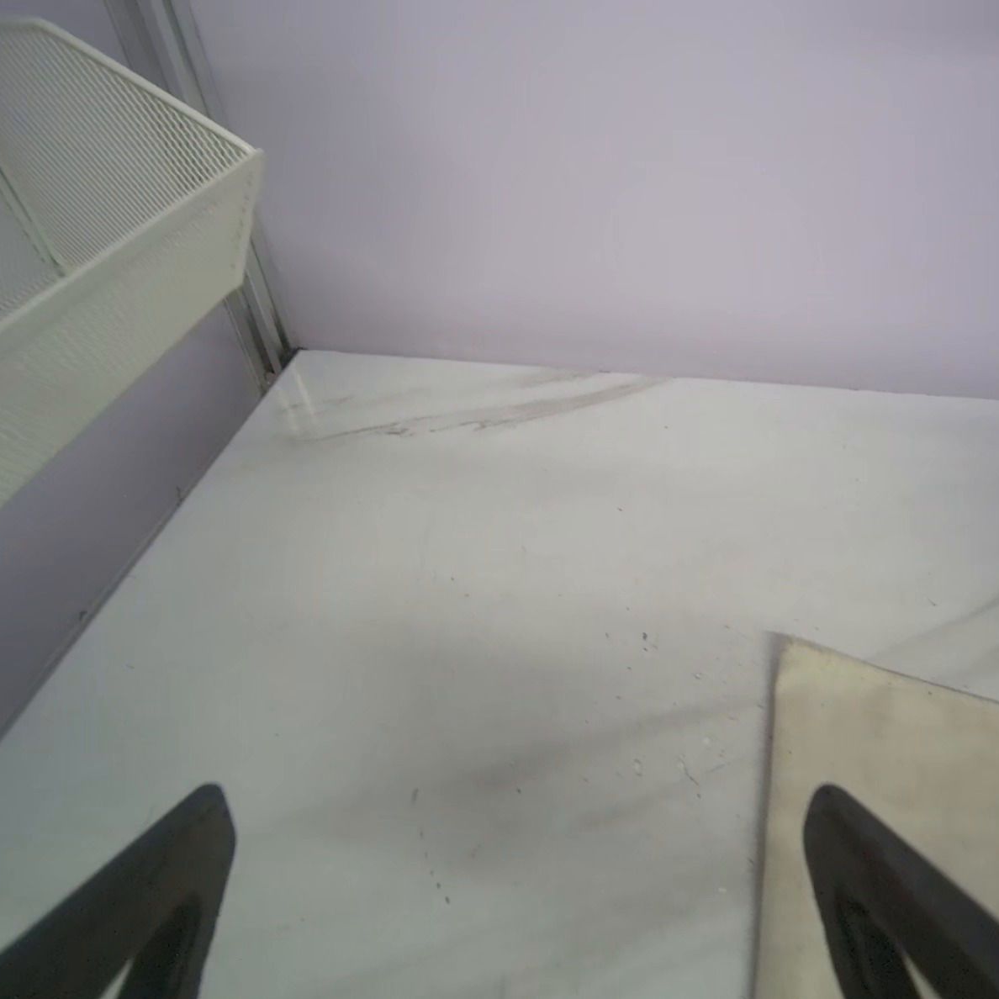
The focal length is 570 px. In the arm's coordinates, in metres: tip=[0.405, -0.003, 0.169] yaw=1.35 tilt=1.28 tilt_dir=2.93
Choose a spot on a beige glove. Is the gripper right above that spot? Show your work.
Beige glove: pixel (911, 787)
Spot straight below the gripper: (529, 992)
Error right in the image ≈ 0.155 m
Error up in the image ≈ 0.055 m
Image right, in the arm's axes = (cos(yaw), sin(yaw)) = (cos(1.35), sin(1.35)) = (0.219, 0.976)
Image up, in the arm's axes = (-sin(yaw), cos(yaw)) = (-0.976, 0.219)
Move = error right × image right + error up × image up = 0.155 × (0.219, 0.976) + 0.055 × (-0.976, 0.219) = (-0.020, 0.163) m
Target = tip + move = (0.405, -0.003) + (-0.020, 0.163) = (0.385, 0.160) m
Length of the move = √((-0.020)² + 0.163²) = 0.164 m
Lined up (within 0.02 m)? 0.164 ≥ 0.02, so no
